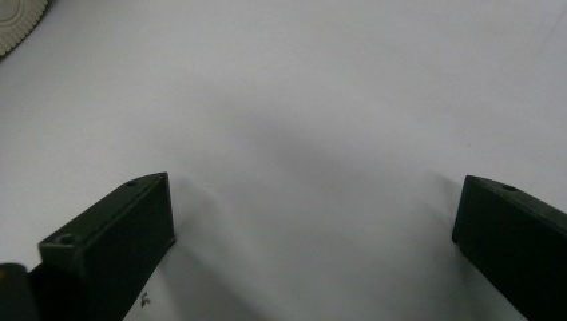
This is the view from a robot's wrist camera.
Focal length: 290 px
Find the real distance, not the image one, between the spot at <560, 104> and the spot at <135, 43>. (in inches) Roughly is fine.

7 in.

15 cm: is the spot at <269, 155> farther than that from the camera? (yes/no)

No.

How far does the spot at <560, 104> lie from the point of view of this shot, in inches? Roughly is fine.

5 in.

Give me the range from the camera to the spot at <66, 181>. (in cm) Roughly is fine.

11 cm.

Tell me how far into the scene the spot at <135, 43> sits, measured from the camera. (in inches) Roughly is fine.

5 in.

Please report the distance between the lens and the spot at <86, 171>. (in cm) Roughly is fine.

11 cm.

